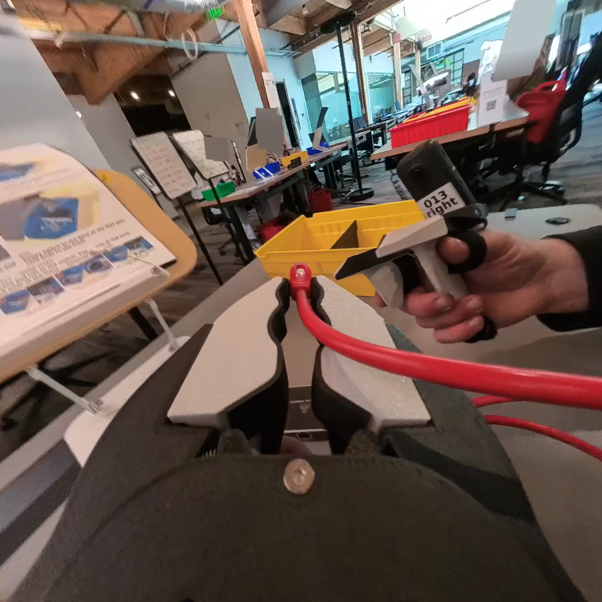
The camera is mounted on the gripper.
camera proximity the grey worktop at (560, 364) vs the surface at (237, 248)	the grey worktop at (560, 364)
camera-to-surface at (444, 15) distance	499 centimetres
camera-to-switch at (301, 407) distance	29 centimetres
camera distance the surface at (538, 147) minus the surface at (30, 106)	-138 centimetres
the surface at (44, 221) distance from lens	34 centimetres
